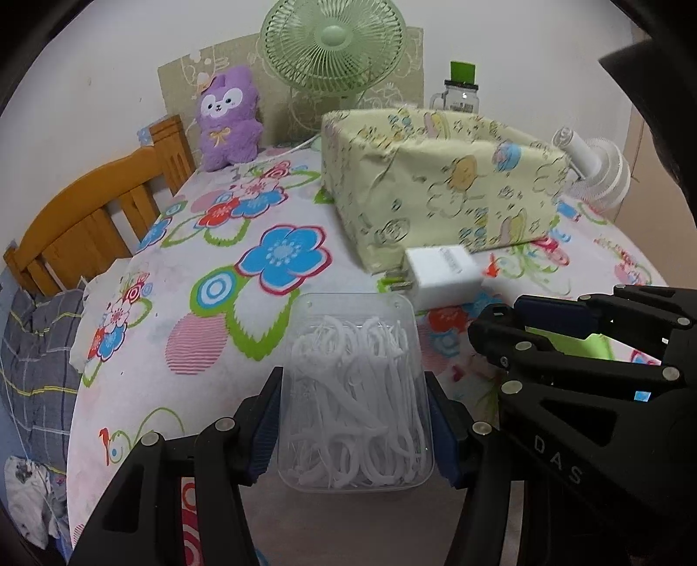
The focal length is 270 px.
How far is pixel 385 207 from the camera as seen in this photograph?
15.2 cm

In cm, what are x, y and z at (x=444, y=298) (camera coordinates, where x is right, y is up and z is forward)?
(6.1, 0.4, 16.7)

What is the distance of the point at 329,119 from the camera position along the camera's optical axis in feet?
0.63

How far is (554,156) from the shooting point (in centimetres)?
14.5

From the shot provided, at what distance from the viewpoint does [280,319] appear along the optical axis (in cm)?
17.8

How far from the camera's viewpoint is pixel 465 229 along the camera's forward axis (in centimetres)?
18.0

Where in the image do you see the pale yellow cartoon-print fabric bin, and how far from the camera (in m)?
(439, 191), 0.150 m

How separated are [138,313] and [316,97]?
543 mm

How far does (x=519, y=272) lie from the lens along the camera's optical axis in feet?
0.63

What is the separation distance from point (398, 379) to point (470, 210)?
0.427ft

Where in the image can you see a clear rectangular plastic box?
[355, 392]

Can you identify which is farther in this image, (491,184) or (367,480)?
(491,184)

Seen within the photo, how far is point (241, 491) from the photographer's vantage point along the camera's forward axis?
0.10m

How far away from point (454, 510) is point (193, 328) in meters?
0.20

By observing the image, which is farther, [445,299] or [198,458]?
[445,299]

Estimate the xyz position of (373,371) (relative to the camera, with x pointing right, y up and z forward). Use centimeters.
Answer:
(0.9, -2.8, 10.9)

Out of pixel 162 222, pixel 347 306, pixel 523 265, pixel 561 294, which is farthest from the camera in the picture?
pixel 162 222

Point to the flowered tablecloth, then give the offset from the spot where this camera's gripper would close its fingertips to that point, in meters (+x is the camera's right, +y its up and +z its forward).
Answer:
(243, 277), offset (-0.089, 0.057, 0.078)

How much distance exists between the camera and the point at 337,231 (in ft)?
0.79

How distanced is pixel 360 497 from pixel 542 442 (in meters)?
0.09
